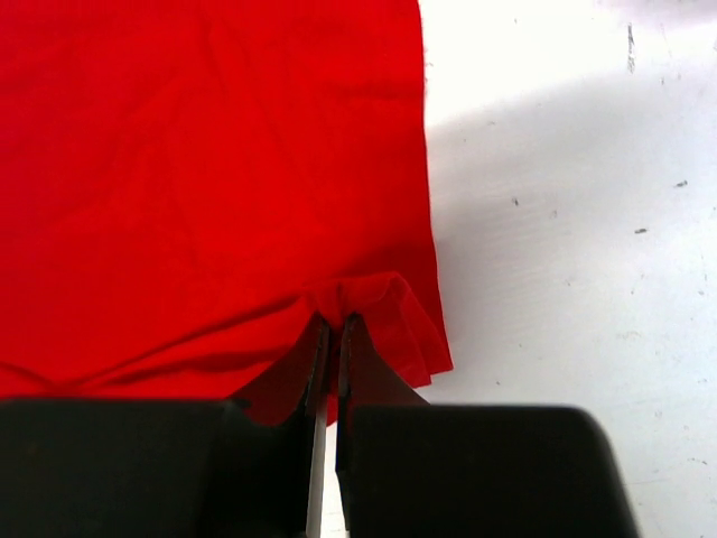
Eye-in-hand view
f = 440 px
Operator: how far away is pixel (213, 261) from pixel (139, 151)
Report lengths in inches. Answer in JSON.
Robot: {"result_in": 2.2}
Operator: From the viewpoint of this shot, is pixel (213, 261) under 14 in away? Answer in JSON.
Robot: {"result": true}
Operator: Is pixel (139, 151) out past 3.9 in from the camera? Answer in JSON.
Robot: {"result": true}
